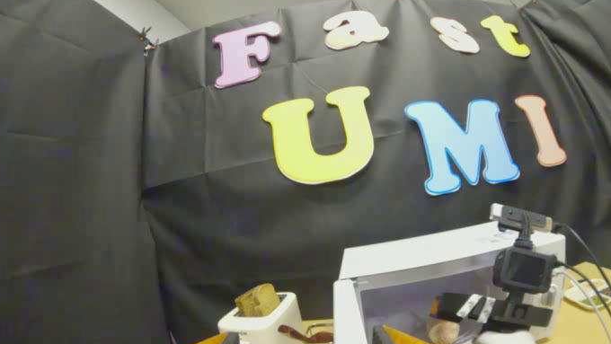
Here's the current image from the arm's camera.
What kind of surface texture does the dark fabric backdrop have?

The dark fabric backdrop has visible creases and wrinkles.

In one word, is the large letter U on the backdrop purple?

No.

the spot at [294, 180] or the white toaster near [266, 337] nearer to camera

The white toaster near [266, 337].

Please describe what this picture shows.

The picture shows a black fabric backdrop decorated with colorful letters, with a white box-shaped appliance, a small white appliance and a dark device with cables in front of it.

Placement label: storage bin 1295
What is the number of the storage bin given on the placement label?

The storage bin number given on the label is 1295.

